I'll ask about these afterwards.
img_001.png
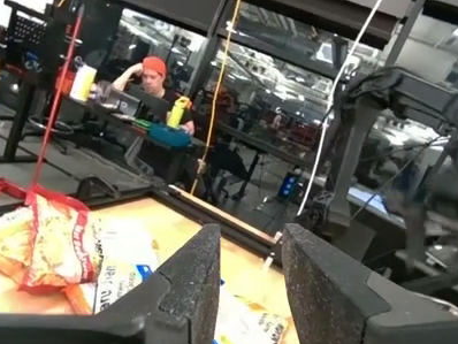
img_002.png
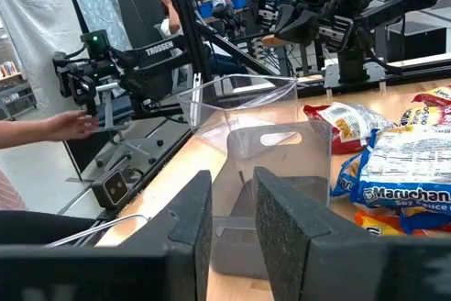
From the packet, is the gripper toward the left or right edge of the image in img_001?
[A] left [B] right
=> B
